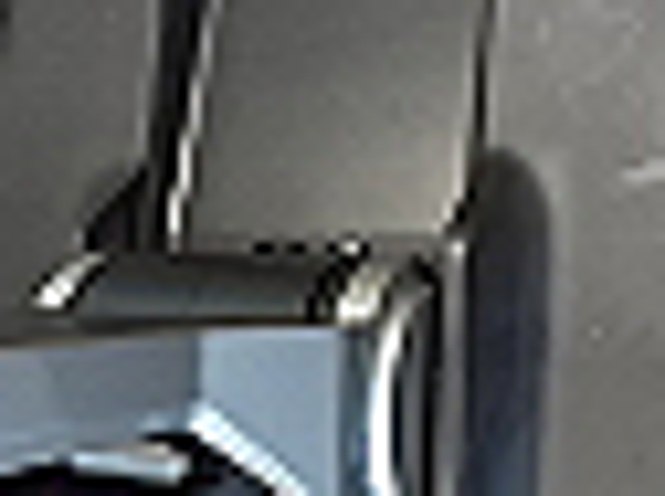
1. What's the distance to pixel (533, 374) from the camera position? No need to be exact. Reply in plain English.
In camera coordinates, pixel (533, 374) has a depth of 404 mm.
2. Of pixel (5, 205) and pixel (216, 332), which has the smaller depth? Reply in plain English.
Comparing how far pixel (5, 205) and pixel (216, 332) are from the camera, the nearer is pixel (216, 332).
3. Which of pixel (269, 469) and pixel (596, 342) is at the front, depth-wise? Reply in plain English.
Of pixel (596, 342) and pixel (269, 469), the one nearer the lens is pixel (269, 469).
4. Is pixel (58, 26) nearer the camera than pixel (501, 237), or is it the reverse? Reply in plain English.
Between pixel (501, 237) and pixel (58, 26), the nearer to the camera turns out to be pixel (501, 237).
